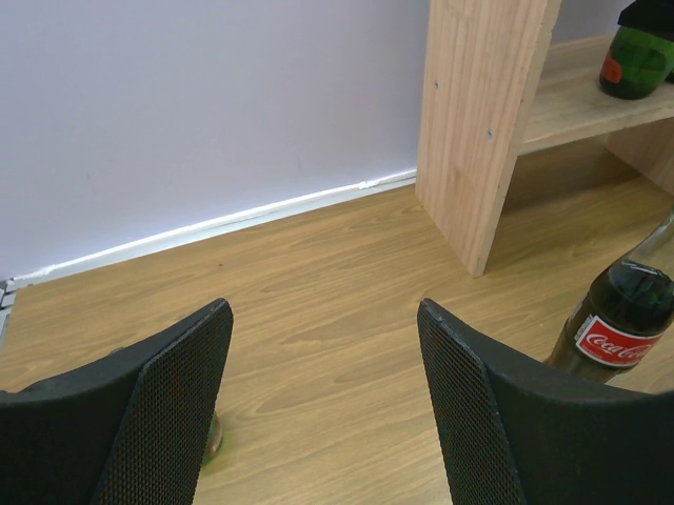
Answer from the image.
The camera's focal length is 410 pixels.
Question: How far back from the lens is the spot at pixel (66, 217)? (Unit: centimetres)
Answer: 61.6

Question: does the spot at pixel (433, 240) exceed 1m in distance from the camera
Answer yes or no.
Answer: No.

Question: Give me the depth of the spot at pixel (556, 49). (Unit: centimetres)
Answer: 56.4

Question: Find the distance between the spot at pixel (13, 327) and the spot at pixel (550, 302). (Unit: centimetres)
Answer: 73.8

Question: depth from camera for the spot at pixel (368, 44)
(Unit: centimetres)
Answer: 57.6

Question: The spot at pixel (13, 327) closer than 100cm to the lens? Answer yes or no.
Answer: Yes.

